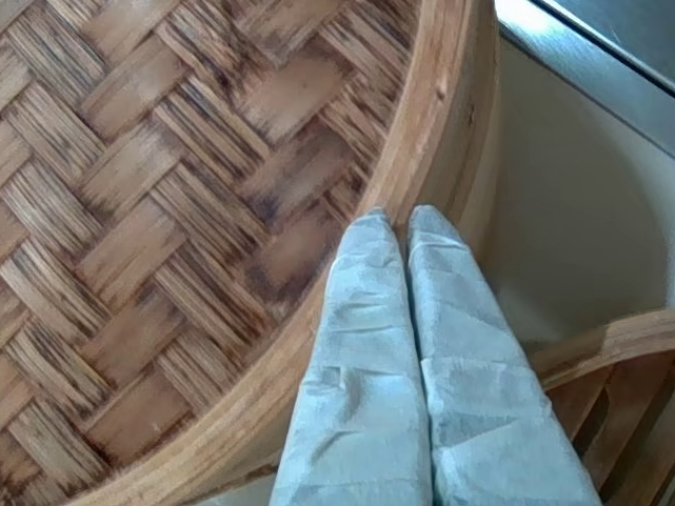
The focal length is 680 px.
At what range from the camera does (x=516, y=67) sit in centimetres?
29.7

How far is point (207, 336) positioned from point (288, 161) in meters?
0.041

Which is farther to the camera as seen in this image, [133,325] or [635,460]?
[635,460]

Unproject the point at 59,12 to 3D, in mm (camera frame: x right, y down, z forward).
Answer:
(-63, -55, 152)

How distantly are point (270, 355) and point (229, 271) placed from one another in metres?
0.022

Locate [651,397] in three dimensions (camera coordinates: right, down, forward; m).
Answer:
(0.110, 0.050, 0.236)

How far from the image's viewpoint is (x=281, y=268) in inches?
5.59

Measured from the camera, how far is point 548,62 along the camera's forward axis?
0.291 metres

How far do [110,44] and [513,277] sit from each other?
194mm

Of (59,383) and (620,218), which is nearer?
(59,383)

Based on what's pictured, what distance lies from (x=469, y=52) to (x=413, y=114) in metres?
0.017

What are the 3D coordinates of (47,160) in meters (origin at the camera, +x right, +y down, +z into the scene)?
(-0.065, -0.021, 0.151)

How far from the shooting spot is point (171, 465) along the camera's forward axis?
0.442ft

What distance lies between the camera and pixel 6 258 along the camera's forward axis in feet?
0.504

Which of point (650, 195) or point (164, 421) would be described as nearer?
point (164, 421)

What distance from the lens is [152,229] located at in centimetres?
14.6

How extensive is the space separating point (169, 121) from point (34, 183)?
35 mm

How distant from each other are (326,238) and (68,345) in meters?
0.063

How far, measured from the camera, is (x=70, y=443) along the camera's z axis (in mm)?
153

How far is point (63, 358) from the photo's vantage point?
152mm

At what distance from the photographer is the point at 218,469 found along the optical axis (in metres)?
0.136
